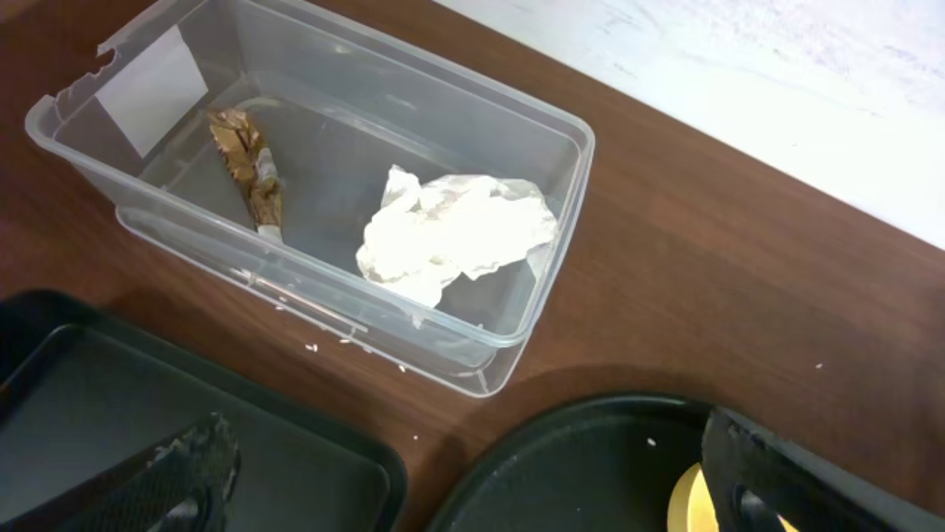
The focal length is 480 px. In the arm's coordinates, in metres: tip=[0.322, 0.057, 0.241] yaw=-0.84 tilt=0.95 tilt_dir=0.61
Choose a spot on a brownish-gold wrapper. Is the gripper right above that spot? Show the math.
Brownish-gold wrapper: at (241, 147)
Spot straight below the gripper: (407, 492)
Error right in the picture ≈ -0.152 m
Error up in the picture ≈ 0.249 m
Picture right, in the arm's axes = (cos(yaw), sin(yaw)) = (cos(-0.84), sin(-0.84)) = (0.667, -0.745)
Picture up, in the arm's axes = (-sin(yaw), cos(yaw)) = (0.745, 0.667)
Move = error right · picture right + error up · picture up = -0.152 · (0.667, -0.745) + 0.249 · (0.745, 0.667) = (0.084, 0.279) m
New position = tip + move = (0.322, 0.057) + (0.084, 0.279) = (0.406, 0.336) m
Length of the move = √(0.084² + 0.279²) = 0.291 m
Lined up (within 0.02 m)? 0.291 ≥ 0.02, so no
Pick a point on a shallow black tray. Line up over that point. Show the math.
Shallow black tray: at (107, 389)
Spot straight below the gripper: (407, 492)
Error right in the picture ≈ -0.199 m
Error up in the picture ≈ 0.057 m
Picture right, in the arm's axes = (cos(yaw), sin(yaw)) = (cos(-0.84), sin(-0.84)) = (0.667, -0.745)
Picture up, in the arm's axes = (-sin(yaw), cos(yaw)) = (0.745, 0.667)
Move = error right · picture right + error up · picture up = -0.199 · (0.667, -0.745) + 0.057 · (0.745, 0.667) = (-0.090, 0.186) m
New position = tip + move = (0.322, 0.057) + (-0.090, 0.186) = (0.232, 0.243) m
Length of the move = √((-0.090)² + 0.186²) = 0.207 m
Lined up to begin with (within 0.02 m)? 0.207 ≥ 0.02, so no
